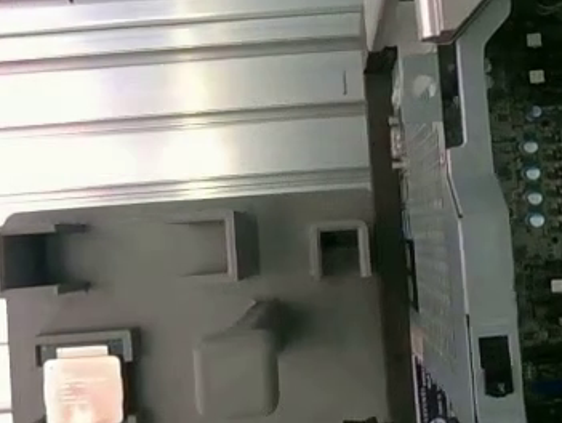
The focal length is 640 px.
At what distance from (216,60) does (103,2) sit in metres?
0.076

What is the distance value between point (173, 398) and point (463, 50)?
0.255 m

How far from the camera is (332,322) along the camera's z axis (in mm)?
364

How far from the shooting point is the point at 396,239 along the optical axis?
1.156 ft

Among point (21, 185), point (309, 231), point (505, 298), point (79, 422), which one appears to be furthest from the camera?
point (21, 185)

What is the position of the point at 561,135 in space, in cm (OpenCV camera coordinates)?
(15.9, -4.3, 34.5)

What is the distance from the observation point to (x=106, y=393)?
0.357 metres

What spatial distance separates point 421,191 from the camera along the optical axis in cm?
27.9

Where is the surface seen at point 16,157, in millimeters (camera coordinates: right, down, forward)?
(-154, -32, 387)

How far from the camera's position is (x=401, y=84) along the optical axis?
1.050 feet

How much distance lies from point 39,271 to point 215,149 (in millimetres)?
120

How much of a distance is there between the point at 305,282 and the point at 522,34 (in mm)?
188

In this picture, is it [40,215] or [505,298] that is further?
[40,215]

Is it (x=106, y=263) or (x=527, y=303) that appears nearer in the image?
(x=527, y=303)

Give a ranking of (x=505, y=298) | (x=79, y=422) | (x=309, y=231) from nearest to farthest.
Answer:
(x=505, y=298)
(x=309, y=231)
(x=79, y=422)

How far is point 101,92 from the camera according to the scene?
1.262ft

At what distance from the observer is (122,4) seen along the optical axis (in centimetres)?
38.6

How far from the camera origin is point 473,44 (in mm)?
218

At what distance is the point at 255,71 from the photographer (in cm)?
37.8

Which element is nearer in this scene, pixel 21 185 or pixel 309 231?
pixel 309 231

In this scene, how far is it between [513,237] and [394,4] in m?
0.162

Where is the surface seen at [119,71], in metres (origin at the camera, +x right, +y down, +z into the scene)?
(-0.095, -0.083, 0.384)

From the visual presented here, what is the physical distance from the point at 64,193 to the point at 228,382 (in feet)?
0.664
